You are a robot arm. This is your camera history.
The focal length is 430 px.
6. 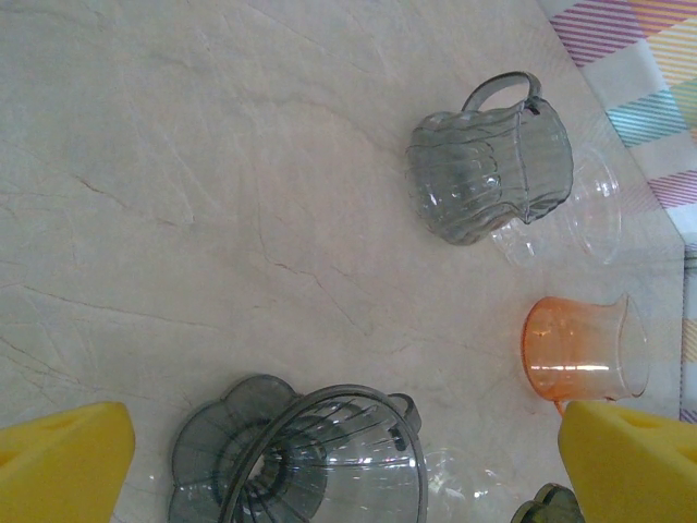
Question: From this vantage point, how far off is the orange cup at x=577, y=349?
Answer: It's 381 millimeters away.

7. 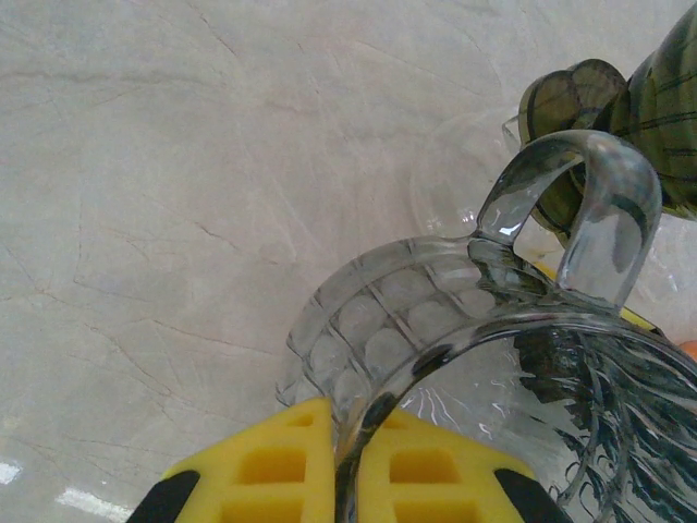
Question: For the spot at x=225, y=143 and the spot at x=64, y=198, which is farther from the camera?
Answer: The spot at x=225, y=143.

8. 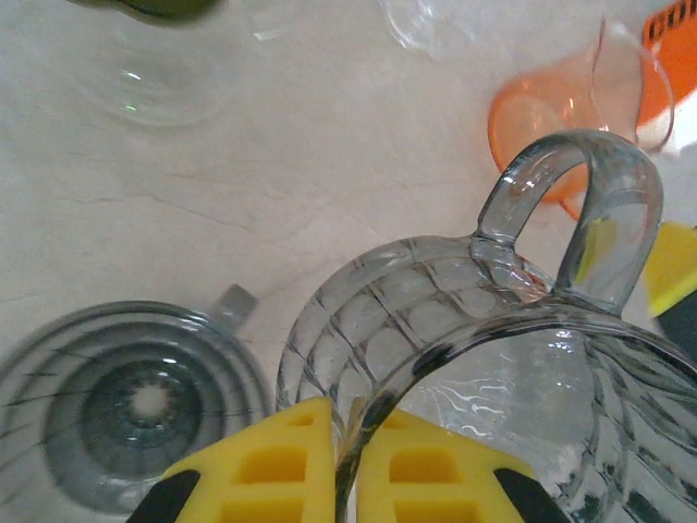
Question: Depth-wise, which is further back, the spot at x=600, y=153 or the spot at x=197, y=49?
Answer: The spot at x=197, y=49 is further.

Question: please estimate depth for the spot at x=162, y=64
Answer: Somewhere near 253 millimeters.

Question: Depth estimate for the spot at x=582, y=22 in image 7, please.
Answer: Somewhere near 354 millimeters.

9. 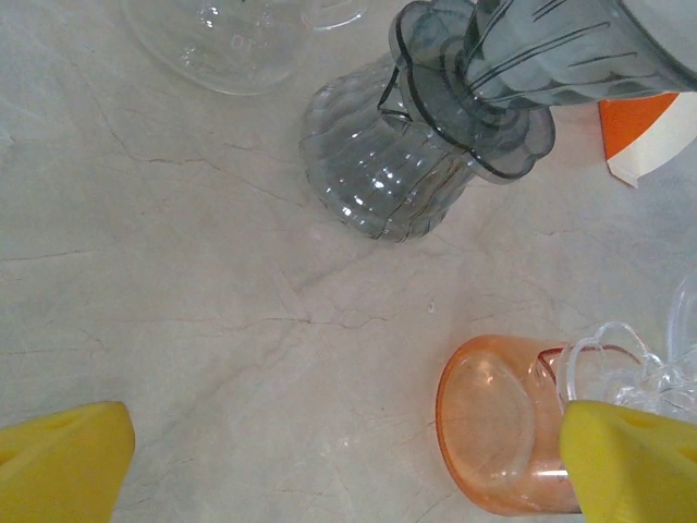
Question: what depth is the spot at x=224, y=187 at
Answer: It's 229 millimeters away.

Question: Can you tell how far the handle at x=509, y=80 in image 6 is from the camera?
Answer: 337 millimeters or so.

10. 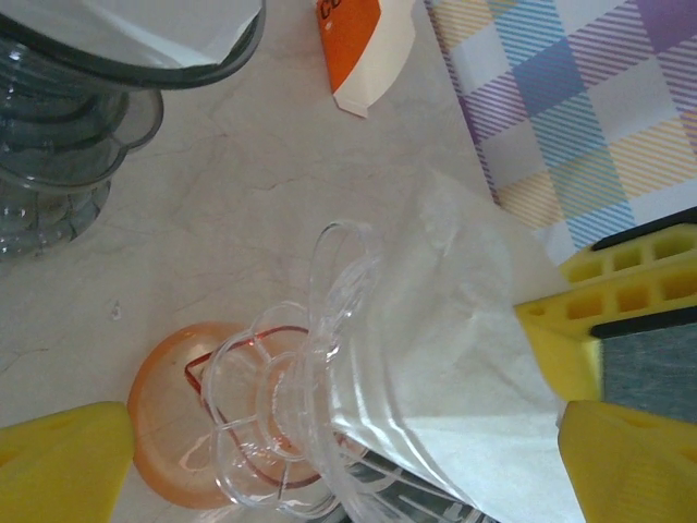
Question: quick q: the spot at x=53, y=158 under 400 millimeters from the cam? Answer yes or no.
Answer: Yes

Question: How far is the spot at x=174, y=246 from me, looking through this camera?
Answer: Maybe 276 millimeters.

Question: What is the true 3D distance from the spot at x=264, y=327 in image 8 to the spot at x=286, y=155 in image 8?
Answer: Somewhere around 109 millimeters.

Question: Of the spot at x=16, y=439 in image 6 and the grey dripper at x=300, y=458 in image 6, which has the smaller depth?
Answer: Going with the spot at x=16, y=439 in image 6.

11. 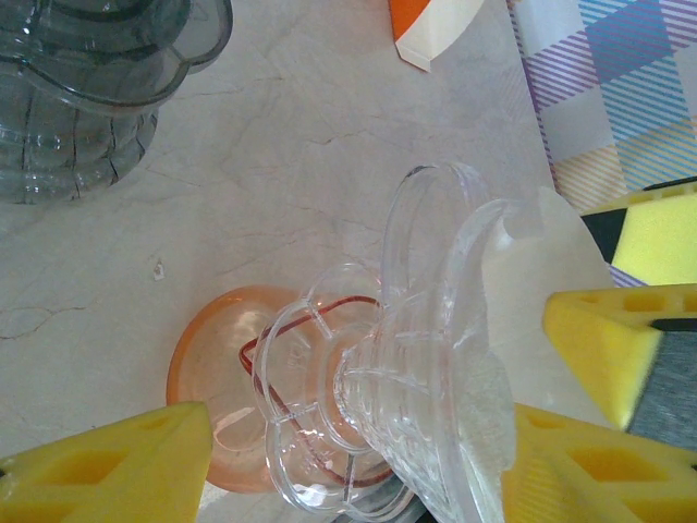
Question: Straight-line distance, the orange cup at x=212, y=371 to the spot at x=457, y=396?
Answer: ~163 millimeters

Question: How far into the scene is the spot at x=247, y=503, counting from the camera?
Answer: Estimated at 221 millimeters.

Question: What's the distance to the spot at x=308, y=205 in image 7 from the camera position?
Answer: Around 250 millimeters.

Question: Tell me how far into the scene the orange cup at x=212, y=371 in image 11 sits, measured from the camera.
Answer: Depth: 219 millimeters.

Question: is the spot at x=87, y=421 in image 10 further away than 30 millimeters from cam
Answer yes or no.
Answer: Yes

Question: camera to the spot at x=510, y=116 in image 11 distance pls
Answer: I'd estimate 563 millimeters.

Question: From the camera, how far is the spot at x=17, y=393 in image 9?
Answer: Close to 163 millimeters.

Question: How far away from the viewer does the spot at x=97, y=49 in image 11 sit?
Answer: I'd say 112 millimeters.

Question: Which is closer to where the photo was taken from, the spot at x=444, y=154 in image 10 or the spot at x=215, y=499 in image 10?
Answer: The spot at x=215, y=499 in image 10 is closer.

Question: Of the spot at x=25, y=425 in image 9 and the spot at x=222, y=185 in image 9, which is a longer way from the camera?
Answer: The spot at x=222, y=185 in image 9, it's more distant.

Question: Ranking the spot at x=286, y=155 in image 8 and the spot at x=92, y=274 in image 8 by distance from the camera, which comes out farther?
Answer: The more distant is the spot at x=286, y=155 in image 8.

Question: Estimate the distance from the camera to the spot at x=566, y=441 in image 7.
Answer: Its depth is about 132 millimeters.

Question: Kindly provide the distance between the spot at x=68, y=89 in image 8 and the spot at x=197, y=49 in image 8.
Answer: Estimated: 77 millimeters.

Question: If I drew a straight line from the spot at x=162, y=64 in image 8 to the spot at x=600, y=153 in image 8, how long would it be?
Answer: That's roughly 246 millimeters.

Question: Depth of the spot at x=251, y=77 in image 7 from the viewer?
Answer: About 240 millimeters.

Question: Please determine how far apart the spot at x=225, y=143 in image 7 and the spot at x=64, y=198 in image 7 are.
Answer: Roughly 83 millimeters in a straight line.

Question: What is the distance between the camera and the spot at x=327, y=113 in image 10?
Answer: Maybe 432 millimeters.

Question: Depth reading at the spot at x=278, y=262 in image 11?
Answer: It's 264 millimeters away.

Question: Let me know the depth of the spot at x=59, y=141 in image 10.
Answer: Close to 148 millimeters.

